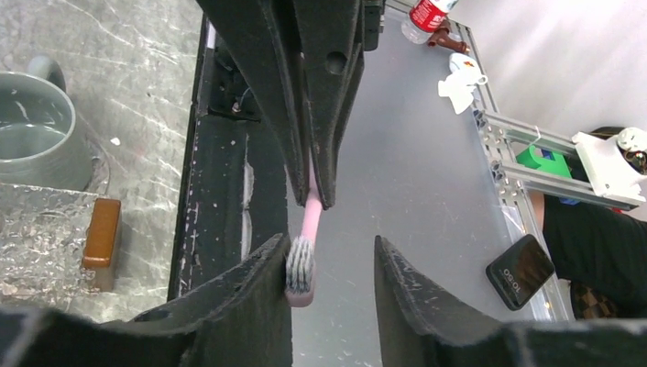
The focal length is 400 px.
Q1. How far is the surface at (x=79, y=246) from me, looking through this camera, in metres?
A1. 0.376 m.

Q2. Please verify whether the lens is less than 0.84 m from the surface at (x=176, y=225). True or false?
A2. True.

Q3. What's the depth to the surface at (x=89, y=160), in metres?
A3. 0.405 m.

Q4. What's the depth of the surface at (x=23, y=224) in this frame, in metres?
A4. 0.354 m.

